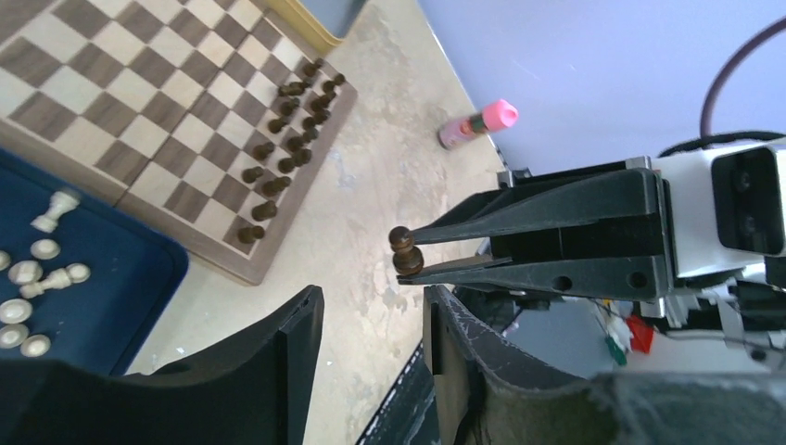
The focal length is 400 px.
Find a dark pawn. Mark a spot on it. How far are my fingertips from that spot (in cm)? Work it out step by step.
Where the fingertips would meet: pixel (378, 294), depth: about 14.8 cm
Dark pawn: pixel (408, 255), depth: about 19.8 cm
Forward = object depth - fingertip depth = 19.8 - 14.8 = 5.0 cm
Right of the fingertips: about 1.2 cm
Down from the fingertips: about -1.1 cm
Straight-line distance = sqrt(forward^2 + right^2 + down^2) = sqrt(5.0^2 + 1.2^2 + (-1.1)^2) = 5.3 cm
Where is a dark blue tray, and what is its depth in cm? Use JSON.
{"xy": [96, 315], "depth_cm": 32.8}
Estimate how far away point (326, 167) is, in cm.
50.9
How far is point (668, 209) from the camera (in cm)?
18.6
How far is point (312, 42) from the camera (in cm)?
48.7
